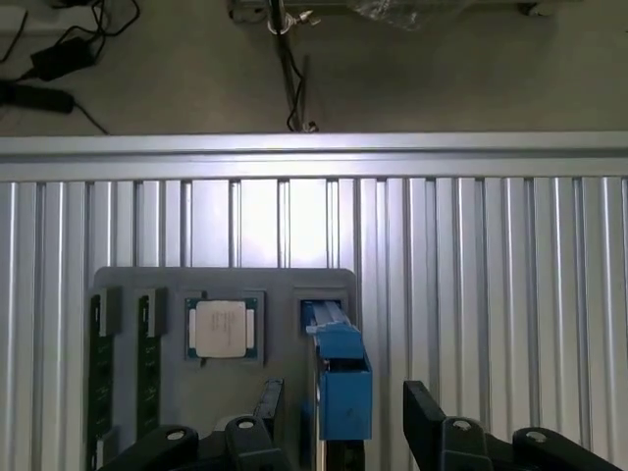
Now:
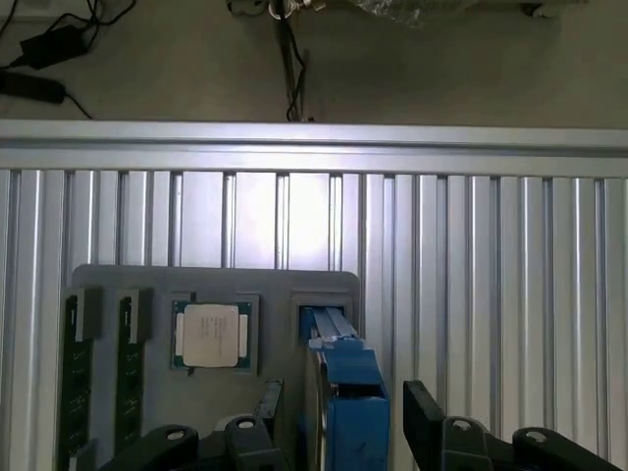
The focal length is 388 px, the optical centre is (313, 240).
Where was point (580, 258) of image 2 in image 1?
[561, 252]
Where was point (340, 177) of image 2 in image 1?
[337, 181]
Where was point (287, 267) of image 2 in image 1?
[289, 265]
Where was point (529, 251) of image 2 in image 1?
[513, 246]
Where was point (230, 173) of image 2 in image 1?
[235, 180]
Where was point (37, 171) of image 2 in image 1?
[60, 183]
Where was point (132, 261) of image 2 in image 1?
[148, 263]
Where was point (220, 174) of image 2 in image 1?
[226, 181]
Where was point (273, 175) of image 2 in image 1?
[274, 181]
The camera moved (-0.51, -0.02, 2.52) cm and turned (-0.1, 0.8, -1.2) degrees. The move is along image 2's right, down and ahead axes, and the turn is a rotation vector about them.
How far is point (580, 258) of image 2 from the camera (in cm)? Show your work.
Same point in image 1: (561, 252)
Lens distortion: small
Without the rotation = (561, 252) rotated by (0.1, -0.8, 1.2) degrees = (553, 256)
Disparity in x = 553 − 580 = -27 px
Pixels from centre = 553 − 313 = 240 px
Depth = (focal length × move right − pixels from centre × move ahead) ÷ disparity = (388 × (-0.51) − 240 × 2.52) ÷ (-27) = (-197.88 − 604.8) ÷ (-27) = -802.68 ÷ (-27) = 29.7 cm
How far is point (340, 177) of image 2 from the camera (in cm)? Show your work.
Same point in image 1: (337, 181)
Lens distortion: small
Without the rotation = (337, 181) rotated by (0.1, -0.8, 1.2) degrees = (333, 181)
Disparity in x = 333 − 340 = -7 px, too small to triangulate
Depth ≈ 28.8 cm
